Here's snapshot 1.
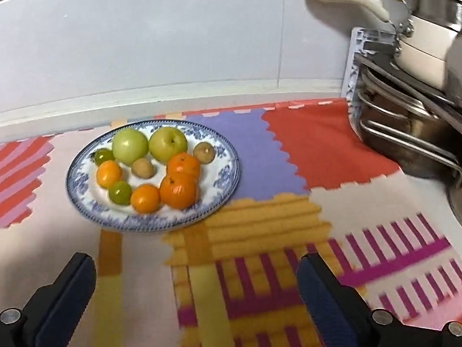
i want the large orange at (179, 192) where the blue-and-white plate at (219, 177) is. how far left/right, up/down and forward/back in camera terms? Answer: 0.045 m to the right, 0.014 m up and 0.052 m forward.
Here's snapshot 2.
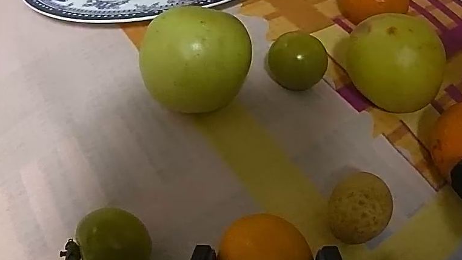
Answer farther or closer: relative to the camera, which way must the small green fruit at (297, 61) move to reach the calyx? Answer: Closer.
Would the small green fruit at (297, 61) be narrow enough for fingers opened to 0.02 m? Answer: No.
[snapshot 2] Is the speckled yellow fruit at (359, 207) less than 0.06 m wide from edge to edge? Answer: Yes.
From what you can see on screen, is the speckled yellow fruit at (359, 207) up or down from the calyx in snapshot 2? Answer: Up.
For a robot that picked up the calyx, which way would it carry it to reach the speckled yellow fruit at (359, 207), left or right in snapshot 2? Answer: Right.
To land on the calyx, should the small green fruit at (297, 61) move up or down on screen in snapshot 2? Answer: Down.
